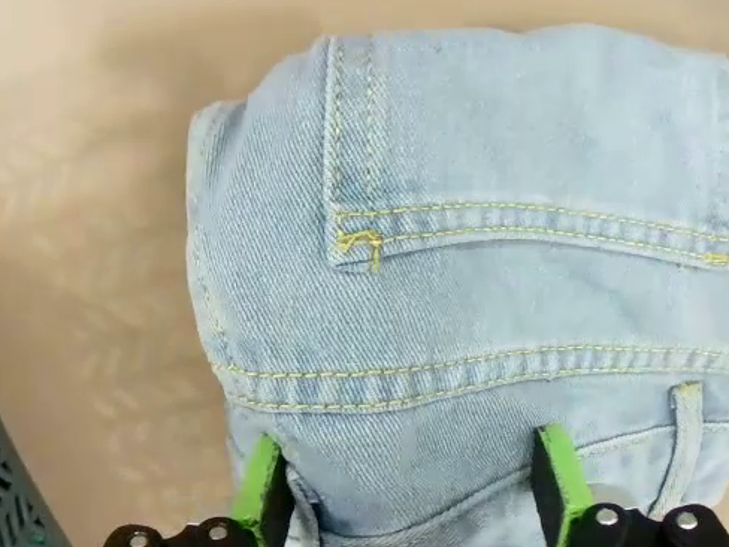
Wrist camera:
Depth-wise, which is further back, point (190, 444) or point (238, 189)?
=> point (190, 444)
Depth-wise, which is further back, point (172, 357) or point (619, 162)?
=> point (172, 357)
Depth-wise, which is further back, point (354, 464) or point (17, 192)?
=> point (17, 192)
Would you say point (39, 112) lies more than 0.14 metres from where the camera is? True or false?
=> true
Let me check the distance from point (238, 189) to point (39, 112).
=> 0.124 metres
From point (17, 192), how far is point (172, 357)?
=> 0.092 metres
